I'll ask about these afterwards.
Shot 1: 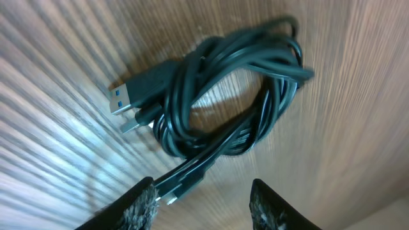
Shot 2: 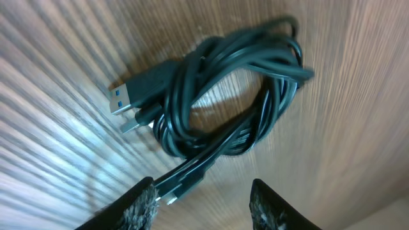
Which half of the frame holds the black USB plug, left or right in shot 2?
left
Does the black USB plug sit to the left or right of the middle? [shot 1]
left
